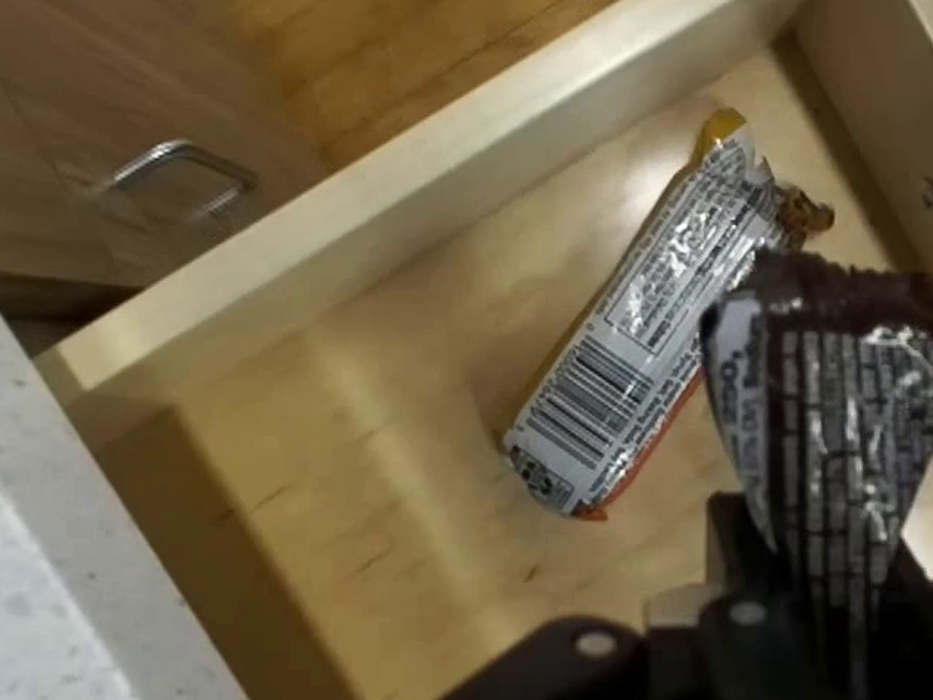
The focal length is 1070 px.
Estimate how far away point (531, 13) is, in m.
1.002
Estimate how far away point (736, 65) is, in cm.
32.5
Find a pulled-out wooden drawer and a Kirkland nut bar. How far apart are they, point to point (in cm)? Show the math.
Pulled-out wooden drawer: pixel (288, 393), depth ≈ 33.9 cm
Kirkland nut bar: pixel (622, 375), depth ≈ 31.0 cm
Gap across the image ≈ 10.5 cm
Depth gap = 33.9 − 31.0 = 2.9 cm
Total distance = √(gap across the image² + depth gap²) = √(10.5² + 2.9²) = 10.9 cm
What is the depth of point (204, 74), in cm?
67.9
